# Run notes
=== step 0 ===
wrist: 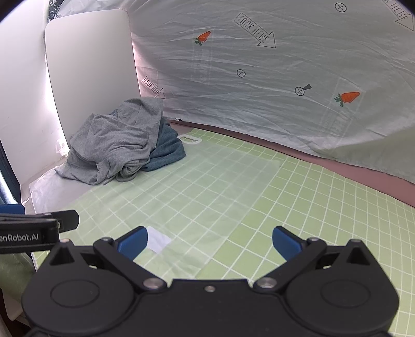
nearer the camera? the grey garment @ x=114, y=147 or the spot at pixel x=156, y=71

The grey garment @ x=114, y=147 is closer.

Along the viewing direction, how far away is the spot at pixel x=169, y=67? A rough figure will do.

Close to 66cm.

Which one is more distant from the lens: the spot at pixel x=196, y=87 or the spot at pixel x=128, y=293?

The spot at pixel x=196, y=87 is the more distant one.

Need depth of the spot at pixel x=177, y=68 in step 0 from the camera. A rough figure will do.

Estimated at 65cm.

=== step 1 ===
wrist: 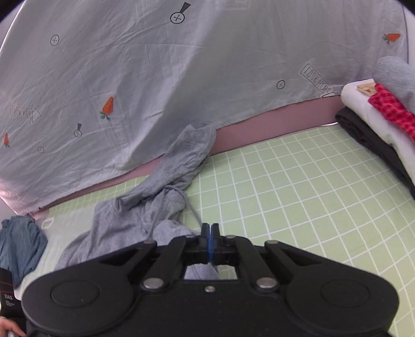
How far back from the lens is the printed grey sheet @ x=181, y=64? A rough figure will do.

About 35cm from the camera.

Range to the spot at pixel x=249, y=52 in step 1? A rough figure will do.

36cm from the camera.

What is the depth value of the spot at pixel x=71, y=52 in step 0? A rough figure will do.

About 46cm from the camera.

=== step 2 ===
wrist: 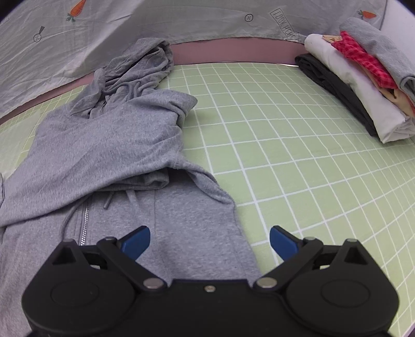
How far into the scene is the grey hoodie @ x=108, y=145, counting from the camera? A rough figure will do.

21cm, roughly.

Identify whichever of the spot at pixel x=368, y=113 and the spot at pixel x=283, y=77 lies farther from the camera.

My answer is the spot at pixel x=283, y=77.

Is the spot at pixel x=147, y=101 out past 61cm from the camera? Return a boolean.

False

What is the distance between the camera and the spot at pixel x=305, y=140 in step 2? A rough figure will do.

It's 28cm away.

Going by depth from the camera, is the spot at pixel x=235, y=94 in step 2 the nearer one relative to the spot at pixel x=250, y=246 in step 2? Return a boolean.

False

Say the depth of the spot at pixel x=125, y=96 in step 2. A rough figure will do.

That's 30cm.

